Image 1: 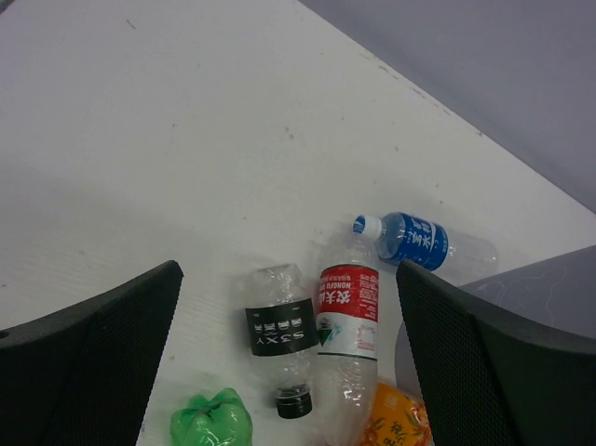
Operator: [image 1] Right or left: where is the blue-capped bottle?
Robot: right
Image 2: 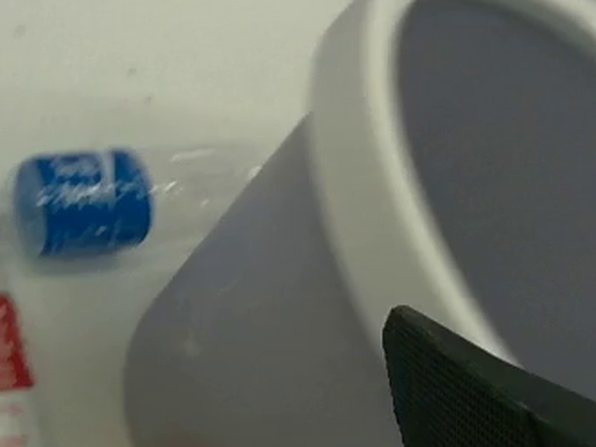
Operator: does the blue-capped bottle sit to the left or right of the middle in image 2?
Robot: left
